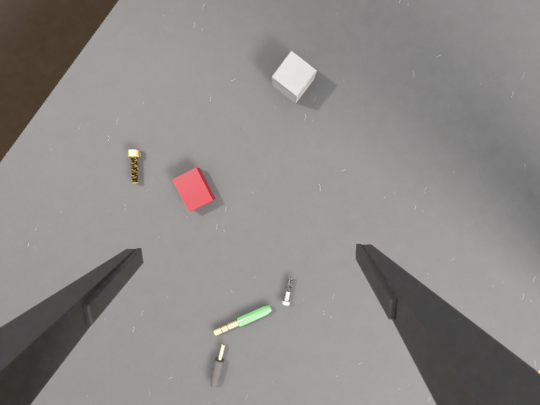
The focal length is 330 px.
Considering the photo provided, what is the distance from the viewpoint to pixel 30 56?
702 millimetres

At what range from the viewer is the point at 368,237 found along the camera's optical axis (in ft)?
1.178

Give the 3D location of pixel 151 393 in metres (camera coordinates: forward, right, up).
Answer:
(0.380, -0.136, -0.218)

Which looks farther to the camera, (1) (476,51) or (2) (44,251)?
(2) (44,251)

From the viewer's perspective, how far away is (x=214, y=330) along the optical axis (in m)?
0.366

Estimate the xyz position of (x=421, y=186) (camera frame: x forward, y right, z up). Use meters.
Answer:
(0.353, 0.161, 0.017)

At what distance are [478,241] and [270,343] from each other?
25.1cm

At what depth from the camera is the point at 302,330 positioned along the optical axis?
36.9 centimetres

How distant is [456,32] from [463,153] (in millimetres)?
124

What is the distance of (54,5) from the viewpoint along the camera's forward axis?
668 mm

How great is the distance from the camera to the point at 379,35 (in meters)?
0.345

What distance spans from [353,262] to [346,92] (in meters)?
0.182

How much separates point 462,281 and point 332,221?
154 millimetres

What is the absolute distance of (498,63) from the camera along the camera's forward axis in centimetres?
34.2

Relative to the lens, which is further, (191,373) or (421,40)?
(191,373)

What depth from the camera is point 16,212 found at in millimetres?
371
